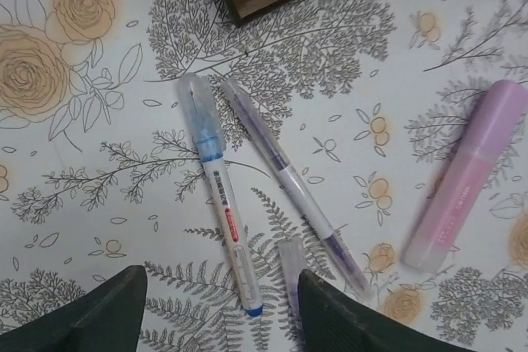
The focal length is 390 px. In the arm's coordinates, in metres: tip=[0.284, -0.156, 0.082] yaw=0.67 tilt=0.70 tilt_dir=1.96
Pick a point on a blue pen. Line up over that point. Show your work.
Blue pen: pixel (193, 89)
Going straight down, the gripper lands at: (192, 235)
Error right in the picture: about 0.001 m
Error up in the picture: about 0.075 m
Picture right, in the arm's axes = (cos(yaw), sin(yaw)) = (cos(0.67), sin(0.67)) = (0.784, 0.621)
Picture up, in the arm's axes = (-sin(yaw), cos(yaw)) = (-0.621, 0.784)
Move = error right * picture right + error up * picture up = 0.001 * (0.784, 0.621) + 0.075 * (-0.621, 0.784) = (-0.046, 0.059) m
Goal = tip + move = (0.284, -0.156) + (-0.046, 0.059) = (0.238, -0.097) m
Distance to move = sqrt((-0.046)^2 + 0.059^2) = 0.075 m
Lined up already (within 0.02 m)? 0.075 >= 0.02, so no
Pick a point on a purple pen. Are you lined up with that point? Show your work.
Purple pen: pixel (506, 100)
Going straight down, the gripper lands at: (192, 235)
Error right in the picture: about 0.175 m
Error up in the picture: about 0.073 m
Picture right, in the arm's axes = (cos(yaw), sin(yaw)) = (cos(0.67), sin(0.67)) = (0.784, 0.621)
Picture up, in the arm's axes = (-sin(yaw), cos(yaw)) = (-0.621, 0.784)
Move = error right * picture right + error up * picture up = 0.175 * (0.784, 0.621) + 0.073 * (-0.621, 0.784) = (0.092, 0.166) m
Goal = tip + move = (0.284, -0.156) + (0.092, 0.166) = (0.376, 0.010) m
Distance to move = sqrt(0.092^2 + 0.166^2) = 0.190 m
Lined up (within 0.02 m)? 0.190 >= 0.02, so no
